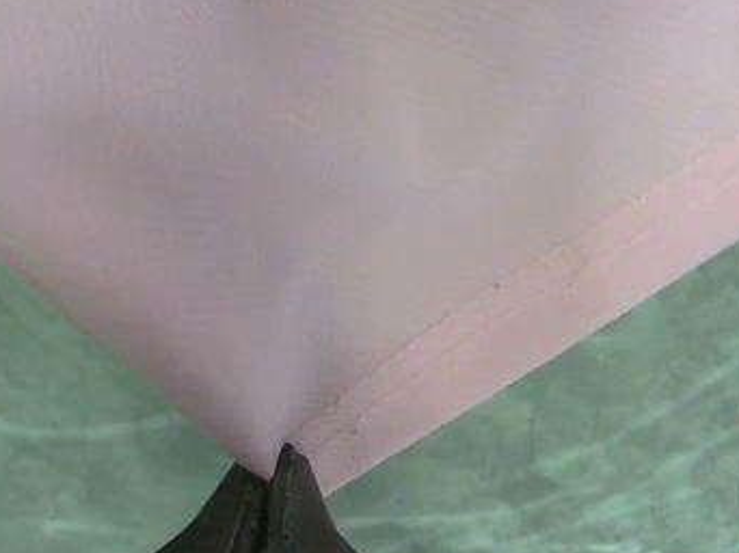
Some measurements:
What's the as-the-crow-flies distance from the spot at (504,424) to the spot at (571,372) in m?
Answer: approximately 0.020 meters
Need depth of the spot at (575,407) from the camera. Use m.
Answer: approximately 0.210 meters
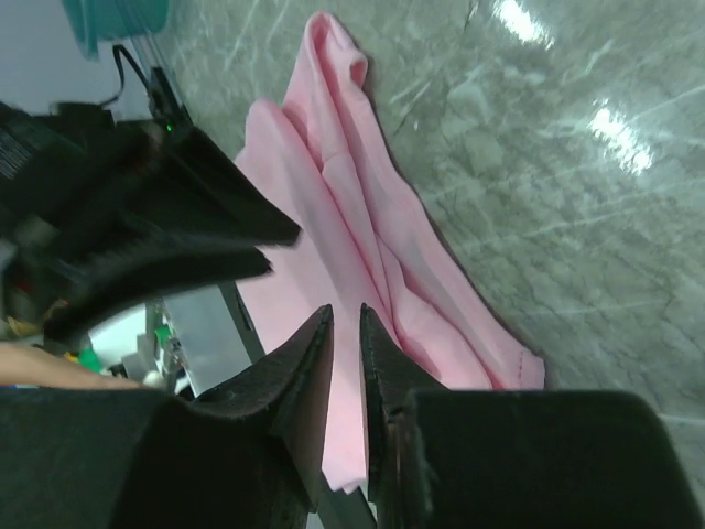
What's the as-the-crow-flies distance from the spot at (181,267) to the spot at (301,209) in m?
Answer: approximately 0.086 meters
Need depth of the spot at (483,262) from the camera. Use m.
Answer: approximately 0.202 meters
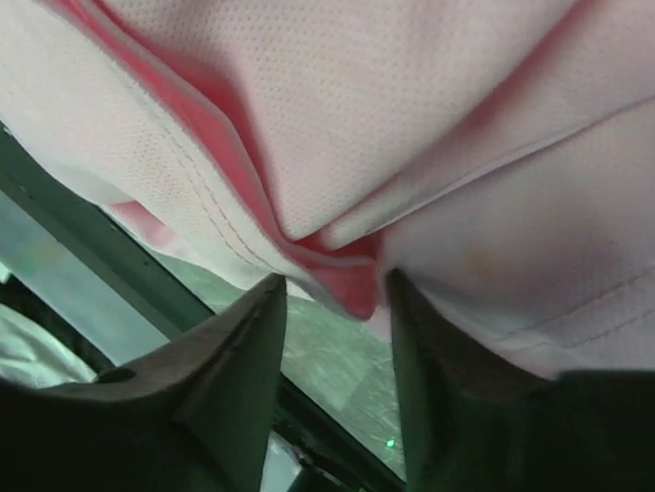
What's the as-the-crow-flies distance from the spot at (238,4) to the spot at (285,233) in m?
Answer: approximately 0.056 meters
Need depth of the spot at (605,214) from the camera. Use m.
Answer: approximately 0.092 meters
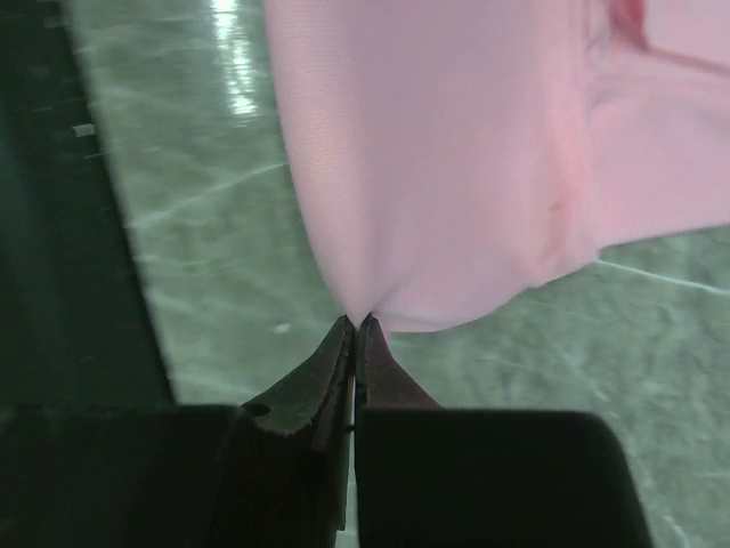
What's the as-the-crow-flies distance from the spot at (595,241) to the spot at (441,156) in m?
Answer: approximately 0.099 meters
Need depth of the spot at (374,379) from the camera. Use m.
Answer: approximately 0.092 meters
